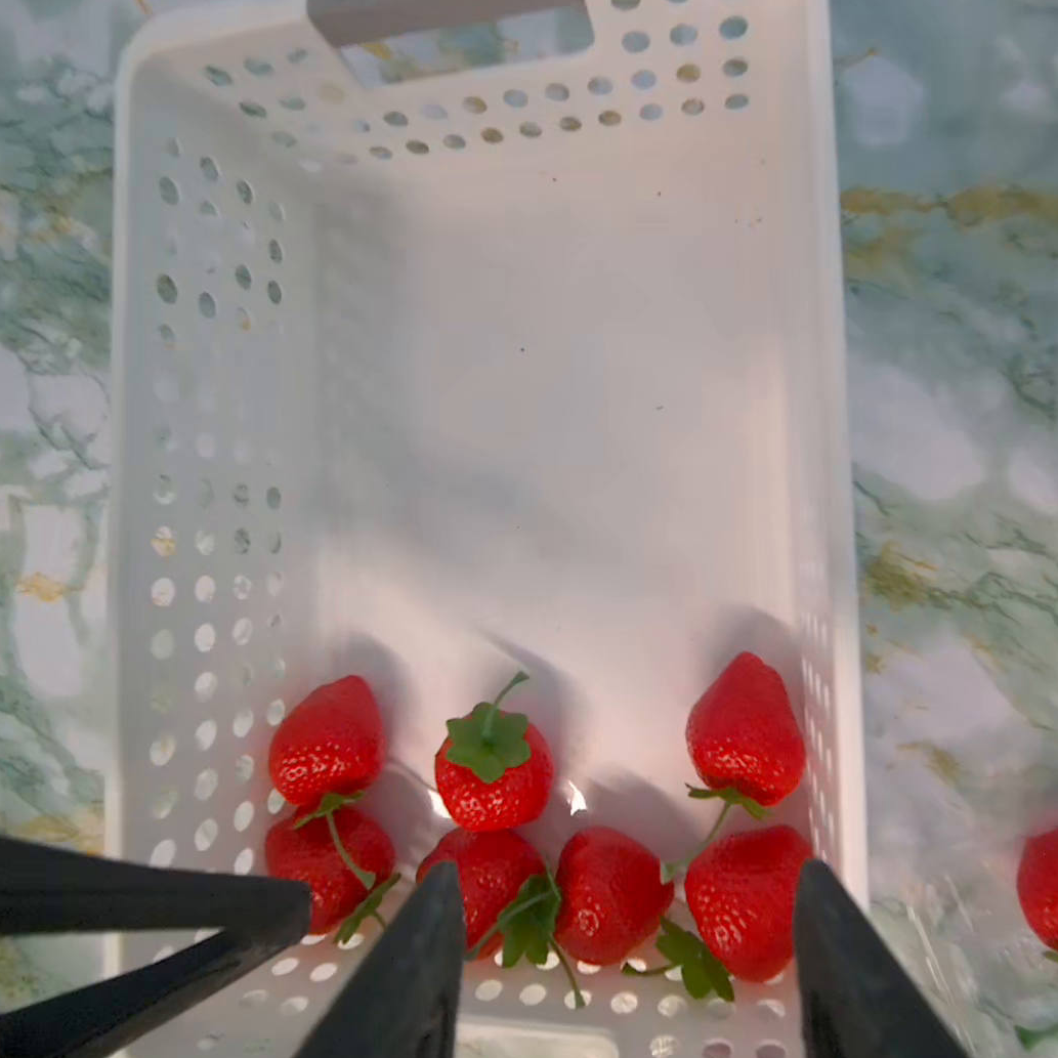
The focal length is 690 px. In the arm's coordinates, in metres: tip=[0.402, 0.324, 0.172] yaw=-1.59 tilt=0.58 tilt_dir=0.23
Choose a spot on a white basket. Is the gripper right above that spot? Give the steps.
White basket: at (484, 448)
Spot straight below the gripper: (674, 707)
Gap right in the picture ≈ -0.075 m
Gap up in the picture ≈ 0.092 m
Picture right, in the arm's axes = (cos(yaw), sin(yaw)) = (cos(-1.59), sin(-1.59)) = (-0.019, -1.000)
Picture up, in the arm's axes = (-sin(yaw), cos(yaw)) = (1.000, -0.019)
Move = gap right * picture right + gap up * picture up = -0.075 * (-0.019, -1.000) + 0.092 * (1.000, -0.019) = (0.093, 0.073) m
Goal = tip + move = (0.402, 0.324) + (0.093, 0.073) = (0.495, 0.397) m
Distance to move = sqrt(0.093^2 + 0.073^2) = 0.118 m
Lined up (within 0.02 m)? 0.118 >= 0.02, so no
